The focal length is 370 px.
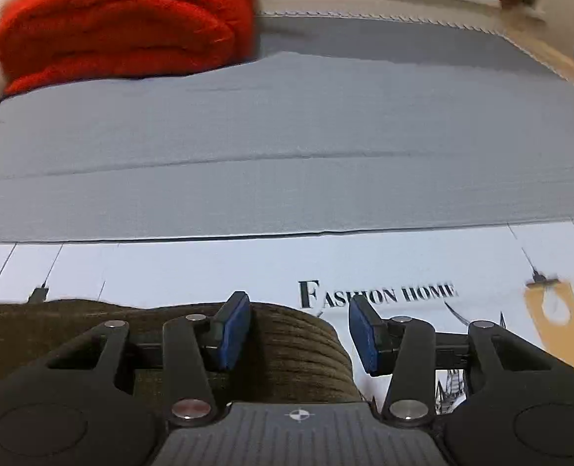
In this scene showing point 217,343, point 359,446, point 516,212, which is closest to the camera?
point 359,446

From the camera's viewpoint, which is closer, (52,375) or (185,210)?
(52,375)

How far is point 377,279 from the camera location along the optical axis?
11.81 inches

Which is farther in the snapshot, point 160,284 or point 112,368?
point 160,284

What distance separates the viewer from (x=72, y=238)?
13.31 inches

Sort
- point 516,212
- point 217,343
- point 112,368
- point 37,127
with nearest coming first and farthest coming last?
point 112,368, point 217,343, point 516,212, point 37,127

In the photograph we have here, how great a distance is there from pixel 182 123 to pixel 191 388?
19.63 inches

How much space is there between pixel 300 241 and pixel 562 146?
0.484 metres

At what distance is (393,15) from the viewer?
1.051m

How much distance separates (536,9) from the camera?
3.131ft

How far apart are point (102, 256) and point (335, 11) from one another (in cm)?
109.5

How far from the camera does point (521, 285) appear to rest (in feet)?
0.935

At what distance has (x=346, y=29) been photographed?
36.66 inches

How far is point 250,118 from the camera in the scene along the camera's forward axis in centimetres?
51.1

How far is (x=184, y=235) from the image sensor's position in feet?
1.120

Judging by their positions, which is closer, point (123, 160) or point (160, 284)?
point (160, 284)

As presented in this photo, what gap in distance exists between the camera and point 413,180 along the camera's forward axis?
0.399 m

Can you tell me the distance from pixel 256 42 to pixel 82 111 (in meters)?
0.453

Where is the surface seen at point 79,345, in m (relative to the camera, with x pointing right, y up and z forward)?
(-0.053, -0.029, 0.082)

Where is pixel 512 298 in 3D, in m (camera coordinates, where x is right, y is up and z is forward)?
(0.194, -0.059, 0.276)

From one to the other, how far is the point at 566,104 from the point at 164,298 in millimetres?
868

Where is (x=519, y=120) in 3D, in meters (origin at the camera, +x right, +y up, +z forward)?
(0.403, 0.194, 0.533)

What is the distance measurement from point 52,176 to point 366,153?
1.364 feet
